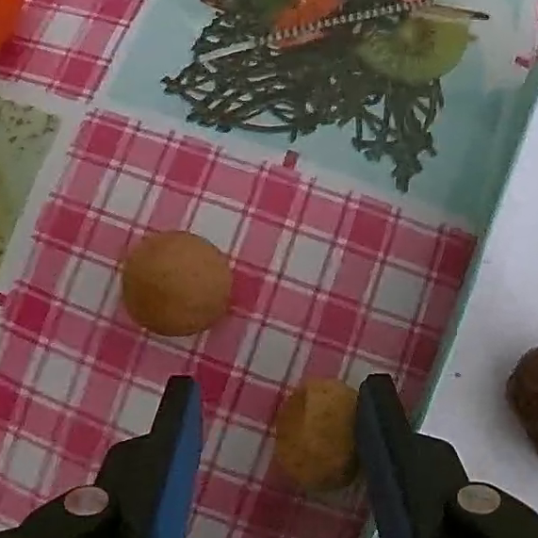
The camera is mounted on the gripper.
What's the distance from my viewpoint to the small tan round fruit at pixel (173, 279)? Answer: approximately 130 millimetres
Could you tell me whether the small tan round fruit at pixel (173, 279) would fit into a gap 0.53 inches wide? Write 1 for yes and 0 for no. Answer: 0
